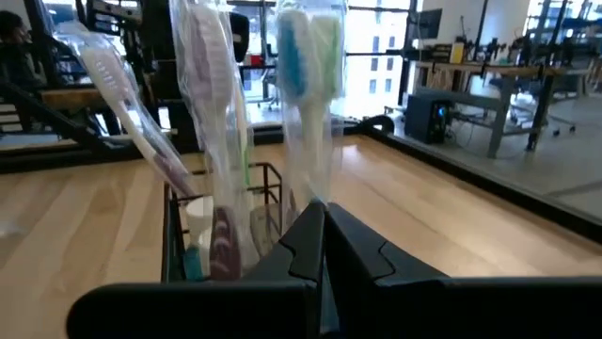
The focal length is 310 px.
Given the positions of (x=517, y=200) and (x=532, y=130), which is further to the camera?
(x=532, y=130)

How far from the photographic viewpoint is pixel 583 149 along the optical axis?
3040 millimetres

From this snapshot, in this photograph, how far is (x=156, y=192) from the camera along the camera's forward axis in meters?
0.406

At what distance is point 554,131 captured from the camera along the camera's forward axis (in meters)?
3.503

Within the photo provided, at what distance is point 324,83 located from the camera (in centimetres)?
10.9

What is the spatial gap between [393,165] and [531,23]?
4130mm

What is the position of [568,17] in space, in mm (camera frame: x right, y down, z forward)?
(2873, -1591, 3227)

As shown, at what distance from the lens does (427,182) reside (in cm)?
43.6

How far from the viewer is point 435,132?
3173 millimetres

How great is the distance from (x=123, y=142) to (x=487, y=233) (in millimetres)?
560

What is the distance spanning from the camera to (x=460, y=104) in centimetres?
307.6

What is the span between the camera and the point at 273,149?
570 millimetres

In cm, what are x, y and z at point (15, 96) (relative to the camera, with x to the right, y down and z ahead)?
(-41.7, -10.3, 44.5)

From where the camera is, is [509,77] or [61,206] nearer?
[61,206]

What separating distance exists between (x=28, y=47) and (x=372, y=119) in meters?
1.654

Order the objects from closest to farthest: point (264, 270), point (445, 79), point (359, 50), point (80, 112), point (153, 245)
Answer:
point (264, 270)
point (153, 245)
point (80, 112)
point (445, 79)
point (359, 50)

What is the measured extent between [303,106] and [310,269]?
6.5 cm

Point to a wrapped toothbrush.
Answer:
[303, 179]
